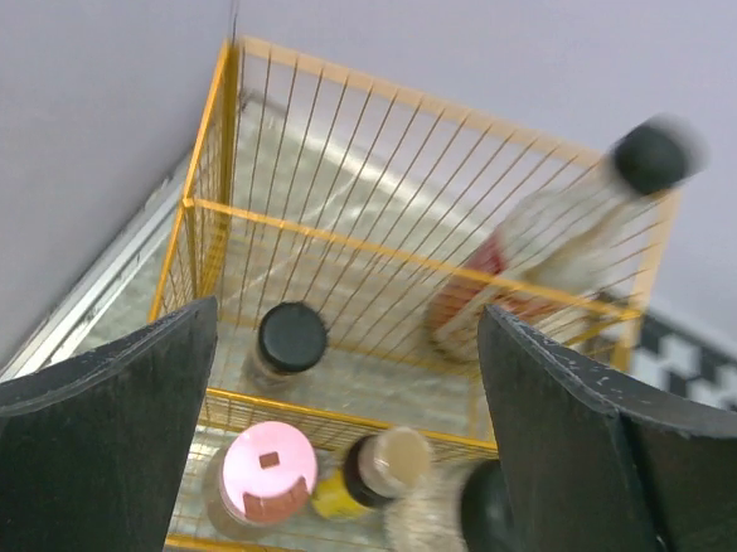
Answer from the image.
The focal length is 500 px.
the pink-lidded jar at (260,479) side relative to gripper (left/right): left
the pink-lidded jar at (260,479) depth value: 0.24 m
